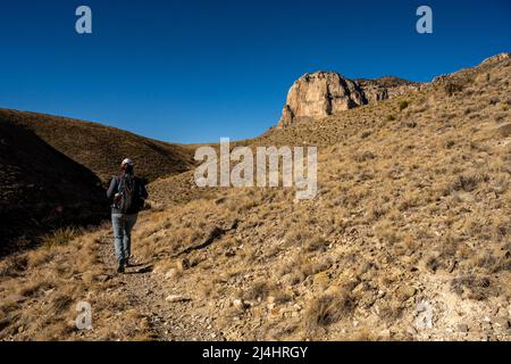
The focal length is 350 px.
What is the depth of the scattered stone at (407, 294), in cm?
575.8
